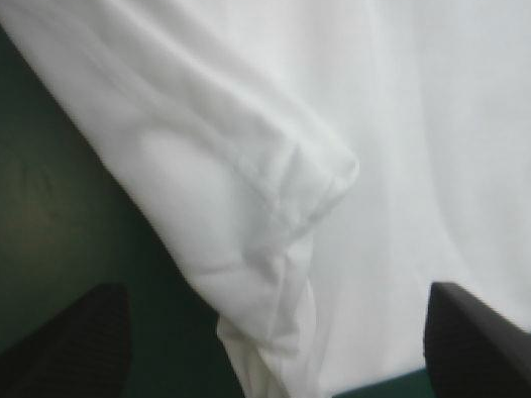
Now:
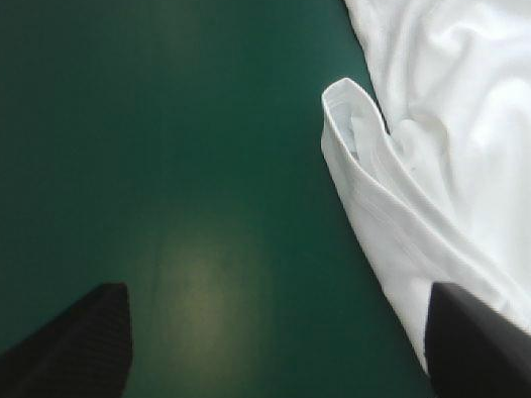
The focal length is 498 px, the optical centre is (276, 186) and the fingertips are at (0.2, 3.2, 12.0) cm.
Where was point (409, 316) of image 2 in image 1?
[149, 200]
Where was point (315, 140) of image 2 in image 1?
out of view
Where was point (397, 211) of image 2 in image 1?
out of view
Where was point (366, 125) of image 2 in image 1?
out of view
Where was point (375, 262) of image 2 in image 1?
[73, 111]
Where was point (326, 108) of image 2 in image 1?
out of view
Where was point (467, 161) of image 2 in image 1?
out of view
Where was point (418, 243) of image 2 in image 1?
[130, 60]
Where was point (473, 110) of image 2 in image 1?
out of view
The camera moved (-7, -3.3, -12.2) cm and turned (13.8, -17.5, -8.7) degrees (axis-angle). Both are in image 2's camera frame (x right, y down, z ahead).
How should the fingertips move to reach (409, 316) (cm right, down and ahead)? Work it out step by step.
Same point in image 1: (149, 200)
Lens distortion: small
Without the rotation = (149, 200) rotated by (-13.8, 17.5, 8.7) degrees = (292, 313)
Parallax in x = 292 − 409 = -117 px
Pixels from centre = 292 − 276 = 16 px
Depth = (focal length × move right − pixels from centre × move ahead) ÷ parallax = (498 × (-7) − 16 × (-12.2)) ÷ (-117) = (-3486 − (-195.2)) ÷ (-117) = -3290.8 ÷ (-117) = 28.1 cm
Right of the camera = (x − centre x) × depth ÷ focal length = (409 − 276) × 28.1 ÷ 498 = 7.5 cm
Down from the camera = (y − centre y) × depth ÷ focal length = (316 − 186) × 28.1 ÷ 498 = 7.3 cm
From the fingertips = (right, down, depth) − fingertips = (7.5, 7.3, 28.1) − (0.2, 3.2, 12.0) = (7.3, 4.1, 16.1) cm
If I closed now, would that point be between the fingertips? no
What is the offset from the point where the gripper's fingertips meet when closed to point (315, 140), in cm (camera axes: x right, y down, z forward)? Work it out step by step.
Same point in image 1: out of view, so can't triangulate
Depth by eye ≈ 33.2 cm
Right of the camera = (x − centre x) × depth ÷ focal length = (315 − 276) × 33.2 ÷ 498 = 2.6 cm
Down from the camera = (y − centre y) × depth ÷ focal length = (140 − 186) × 33.2 ÷ 498 = -3.1 cm
From the fingertips = (right, down, depth) − fingertips = (2.6, -3.1, 33.2) − (0.2, 3.2, 12.0) = (2.4, -6.3, 21.2) cm
If I closed now, would that point be between the fingertips? no
